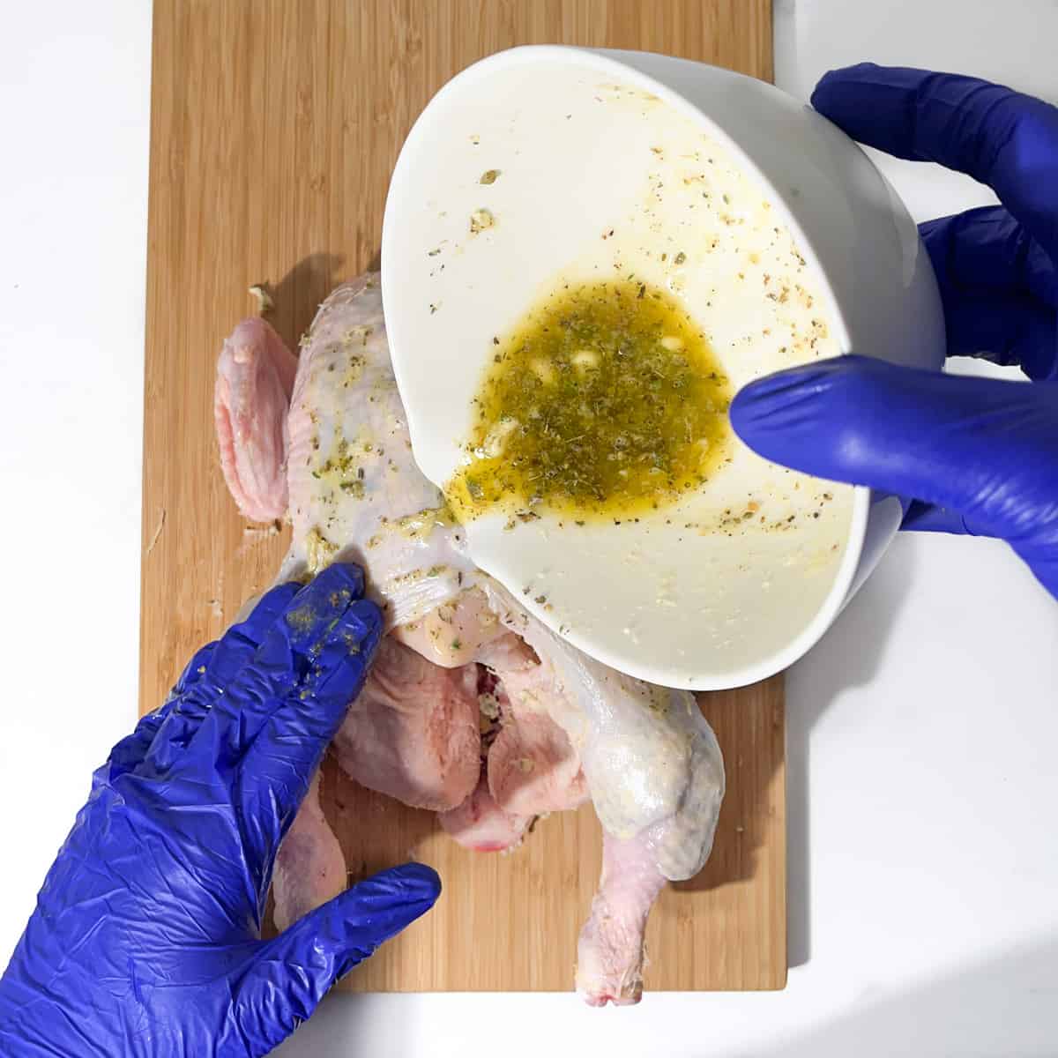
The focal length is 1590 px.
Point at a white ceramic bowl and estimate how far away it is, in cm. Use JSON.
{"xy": [535, 237], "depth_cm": 40.6}
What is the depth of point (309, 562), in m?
0.451
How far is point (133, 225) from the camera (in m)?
0.527
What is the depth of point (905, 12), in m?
0.506
